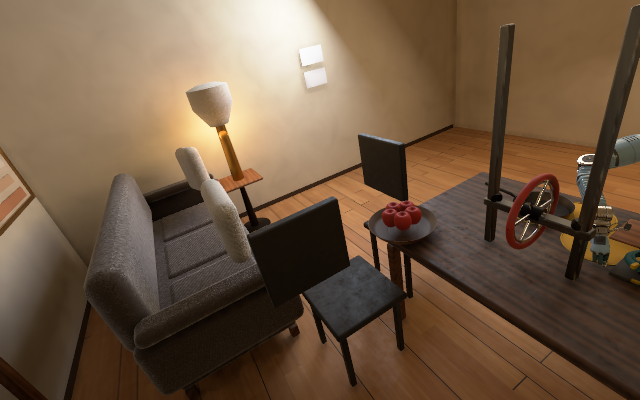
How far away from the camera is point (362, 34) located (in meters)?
3.737

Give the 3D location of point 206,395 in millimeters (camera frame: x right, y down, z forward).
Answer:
(-691, 1190, 1821)

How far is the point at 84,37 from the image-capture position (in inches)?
98.88

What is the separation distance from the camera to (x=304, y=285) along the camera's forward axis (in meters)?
1.478

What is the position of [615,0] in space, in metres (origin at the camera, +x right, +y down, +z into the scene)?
(2.916, -1.969, 2.953)

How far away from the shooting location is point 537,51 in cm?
367.9

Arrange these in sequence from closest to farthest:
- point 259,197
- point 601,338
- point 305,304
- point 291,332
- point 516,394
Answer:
1. point 601,338
2. point 516,394
3. point 291,332
4. point 305,304
5. point 259,197

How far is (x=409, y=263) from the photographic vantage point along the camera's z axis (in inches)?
78.99

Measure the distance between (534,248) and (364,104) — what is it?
315.8cm

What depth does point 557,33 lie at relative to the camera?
344.3cm

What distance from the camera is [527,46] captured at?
375.0 centimetres

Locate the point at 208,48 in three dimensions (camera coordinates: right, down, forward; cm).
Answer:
(-110.9, -150.7, 297.6)

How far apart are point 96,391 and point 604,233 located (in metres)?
2.953

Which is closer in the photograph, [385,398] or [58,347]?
[385,398]

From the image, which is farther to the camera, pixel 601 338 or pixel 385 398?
pixel 385 398

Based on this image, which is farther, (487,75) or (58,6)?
(487,75)

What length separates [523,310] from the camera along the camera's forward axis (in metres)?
1.092

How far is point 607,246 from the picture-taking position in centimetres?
114.1

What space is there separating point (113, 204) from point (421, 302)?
225.4 centimetres

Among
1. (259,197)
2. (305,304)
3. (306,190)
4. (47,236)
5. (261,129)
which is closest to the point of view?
(305,304)

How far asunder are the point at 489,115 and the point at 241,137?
3678 millimetres

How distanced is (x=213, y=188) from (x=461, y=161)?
3.334 metres

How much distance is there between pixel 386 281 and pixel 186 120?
2.584 meters
